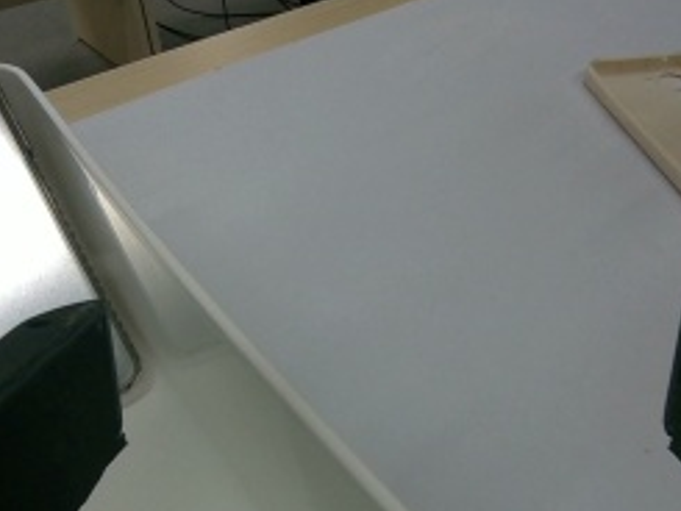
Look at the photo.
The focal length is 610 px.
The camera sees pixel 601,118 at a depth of 38.2 centimeters.
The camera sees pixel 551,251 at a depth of 29.2 centimeters.
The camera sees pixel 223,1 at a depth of 205.0 centimeters.
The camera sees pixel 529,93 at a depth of 40.7 centimeters.
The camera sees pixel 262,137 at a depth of 36.8 centimeters.
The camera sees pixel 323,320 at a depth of 25.9 centimeters.
